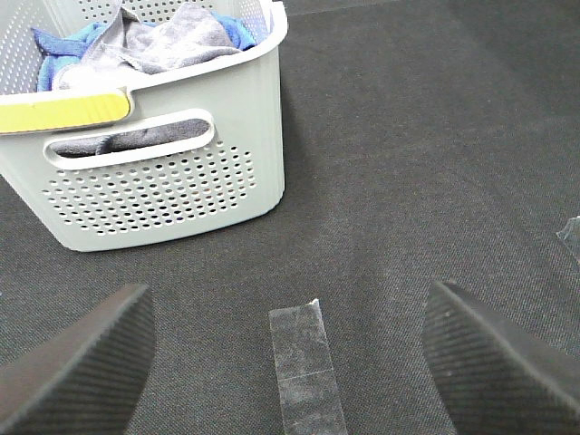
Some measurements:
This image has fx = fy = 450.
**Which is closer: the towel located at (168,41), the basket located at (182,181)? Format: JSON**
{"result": "basket"}

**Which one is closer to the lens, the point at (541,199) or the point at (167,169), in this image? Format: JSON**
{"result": "point at (167,169)"}

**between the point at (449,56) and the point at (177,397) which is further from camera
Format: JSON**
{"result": "point at (449,56)"}

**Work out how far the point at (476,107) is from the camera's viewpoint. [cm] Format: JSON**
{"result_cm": 55.2}

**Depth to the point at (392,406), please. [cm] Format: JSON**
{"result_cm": 33.5}

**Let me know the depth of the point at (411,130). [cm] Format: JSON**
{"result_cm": 53.2}

